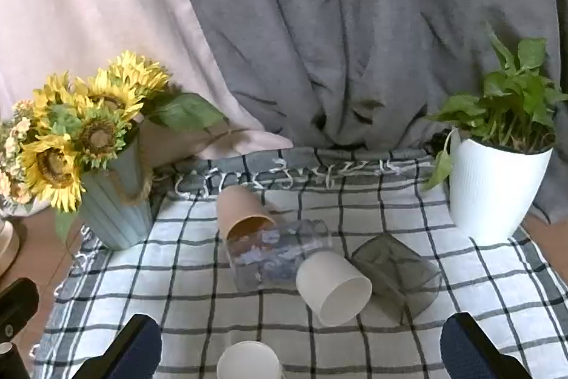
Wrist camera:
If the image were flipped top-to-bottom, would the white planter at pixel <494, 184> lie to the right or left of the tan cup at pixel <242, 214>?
Right
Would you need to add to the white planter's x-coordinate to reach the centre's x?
No
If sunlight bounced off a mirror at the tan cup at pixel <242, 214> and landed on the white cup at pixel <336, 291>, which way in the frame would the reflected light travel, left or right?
Right
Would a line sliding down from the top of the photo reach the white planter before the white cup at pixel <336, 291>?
Yes
